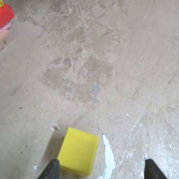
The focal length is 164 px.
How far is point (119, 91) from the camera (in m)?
0.212
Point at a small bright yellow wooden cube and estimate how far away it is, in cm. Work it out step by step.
Location: (77, 151)
Opposite edges: (61, 147), (94, 158)
Span in pixels = sqrt((94 - 61)^2 + (158 - 147)^2) = 35 px
Physical span ≈ 3.0 cm
Depth = focal length * physical span / span in pixels = 164 * 3.0 / 35 = 14.1 cm
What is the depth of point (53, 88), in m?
0.200
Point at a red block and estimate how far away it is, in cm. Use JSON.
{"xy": [0, 14], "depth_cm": 19.3}
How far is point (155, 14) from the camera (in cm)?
31.6
